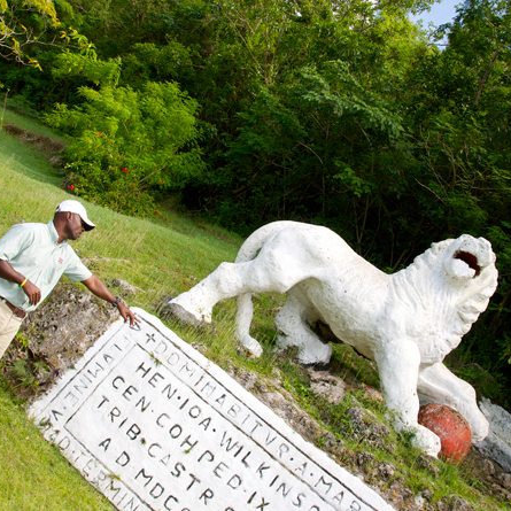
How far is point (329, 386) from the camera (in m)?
4.86
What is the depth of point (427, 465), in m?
4.19
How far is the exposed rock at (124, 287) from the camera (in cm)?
489.5
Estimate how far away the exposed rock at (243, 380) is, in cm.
423.2
